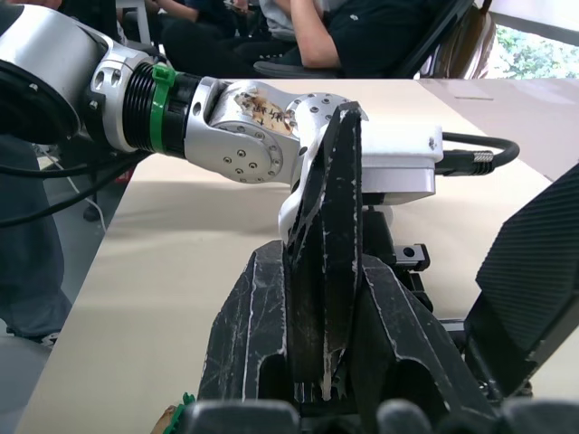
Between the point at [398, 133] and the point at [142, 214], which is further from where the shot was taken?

The point at [142, 214]

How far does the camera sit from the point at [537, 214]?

About 9.8cm

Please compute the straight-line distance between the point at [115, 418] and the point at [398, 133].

About 17.3cm

